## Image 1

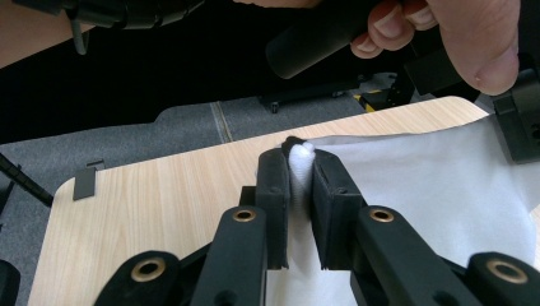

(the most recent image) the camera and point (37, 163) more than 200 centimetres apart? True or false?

False.

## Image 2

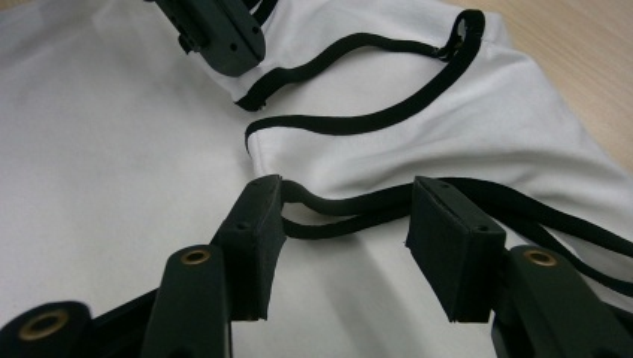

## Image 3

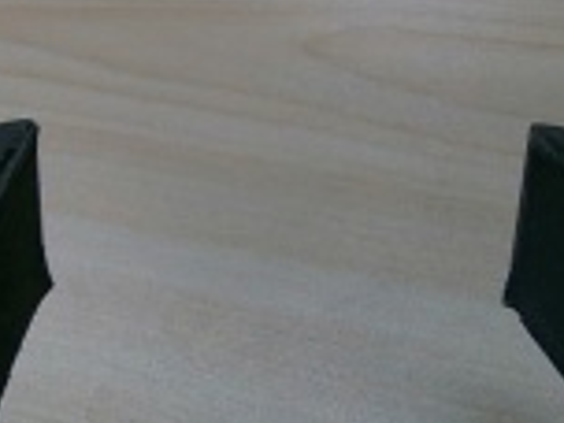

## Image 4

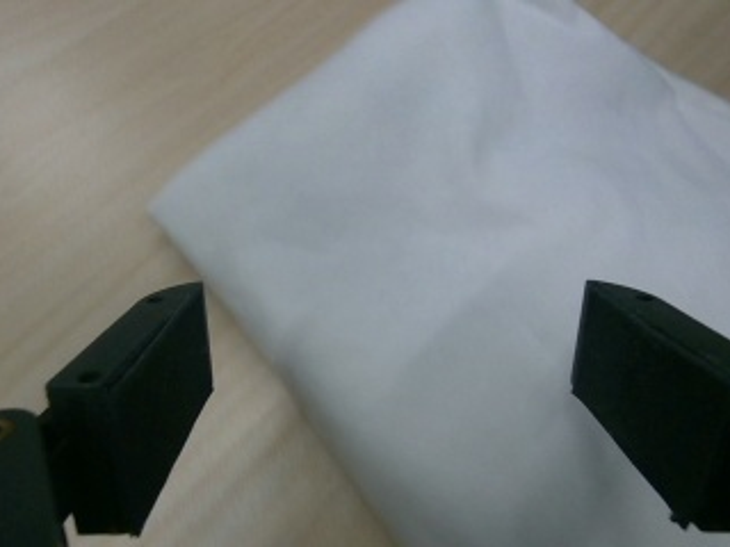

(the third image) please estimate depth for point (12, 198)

8.4 centimetres.

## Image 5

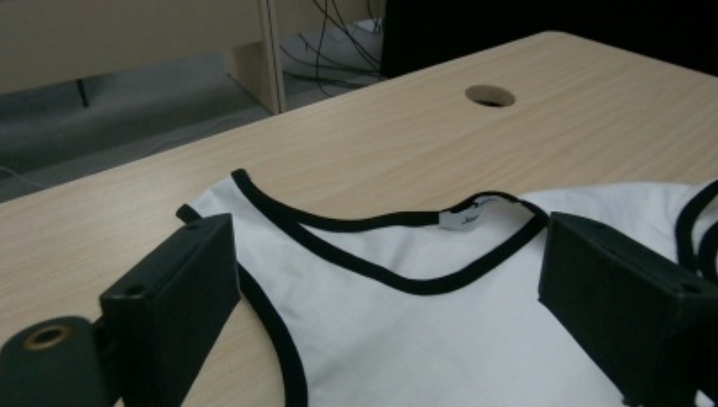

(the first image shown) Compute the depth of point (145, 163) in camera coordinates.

33.2 centimetres.

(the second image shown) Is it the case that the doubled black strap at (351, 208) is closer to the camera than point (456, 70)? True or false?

True.

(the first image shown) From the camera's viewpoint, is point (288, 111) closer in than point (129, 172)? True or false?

False.

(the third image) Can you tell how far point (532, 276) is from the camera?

10.0 centimetres.

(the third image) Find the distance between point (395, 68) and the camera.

17.4 centimetres.

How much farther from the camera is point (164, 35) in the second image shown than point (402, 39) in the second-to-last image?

4.8 centimetres.

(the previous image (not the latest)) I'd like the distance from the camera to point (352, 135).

13.8 centimetres.

